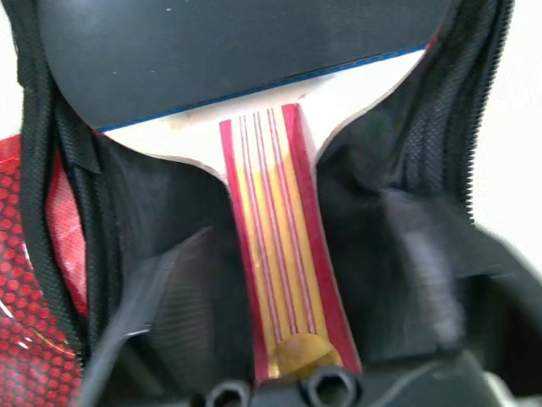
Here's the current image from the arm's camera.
Input: Which is at less depth: the surface at (50, 391) or the surface at (224, 353)?
Output: The surface at (224, 353).
Input: Which is at less depth: the surface at (372, 285) or the surface at (482, 256)?
Output: The surface at (482, 256).
Input: Which is at less depth: the surface at (362, 196) or the surface at (457, 261)?
Output: The surface at (457, 261).
Input: How far is the surface at (66, 91) from me, looking through this camera? I need it in m.
Output: Around 0.108 meters.
Input: Can you estimate how far the surface at (224, 353) is from the surface at (50, 391)? I need it in m.
Output: Around 0.072 meters.
